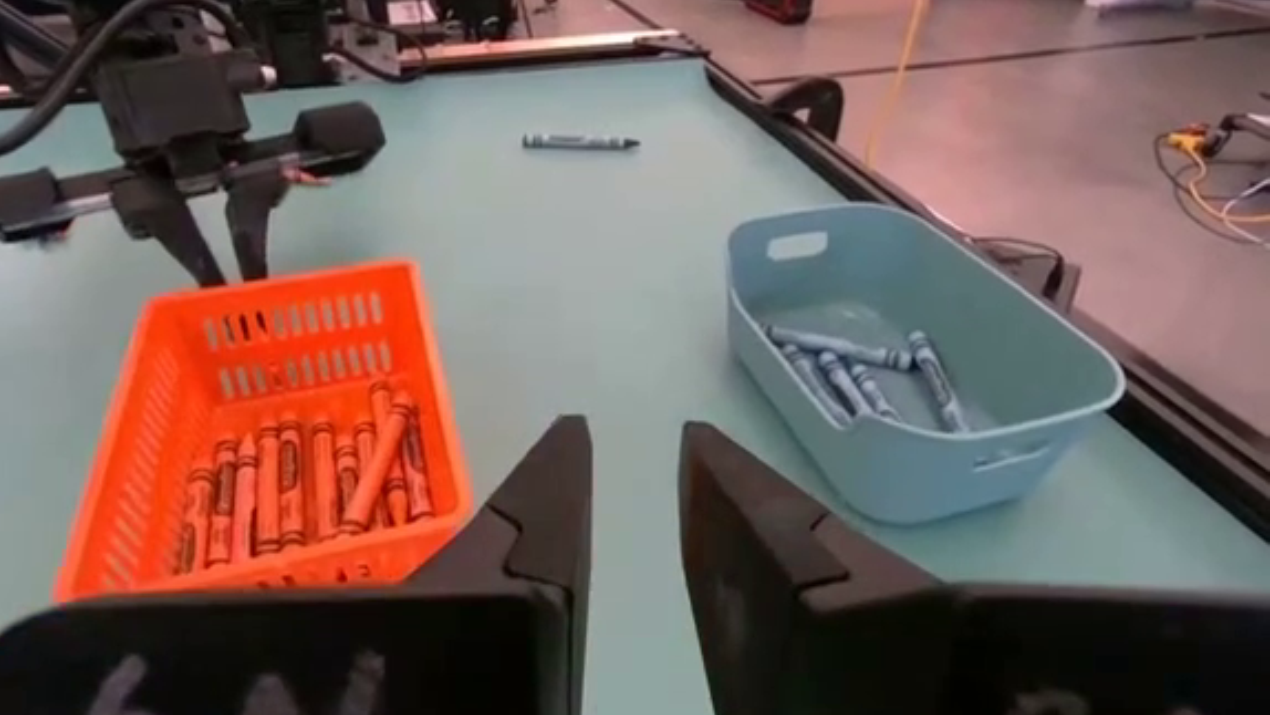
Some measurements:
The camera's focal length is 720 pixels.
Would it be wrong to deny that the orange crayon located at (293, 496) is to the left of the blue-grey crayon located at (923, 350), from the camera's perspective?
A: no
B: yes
B
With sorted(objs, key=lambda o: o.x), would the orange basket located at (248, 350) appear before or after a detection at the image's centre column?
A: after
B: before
B
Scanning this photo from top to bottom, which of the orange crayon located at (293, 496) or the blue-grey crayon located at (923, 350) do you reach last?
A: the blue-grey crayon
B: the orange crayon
B
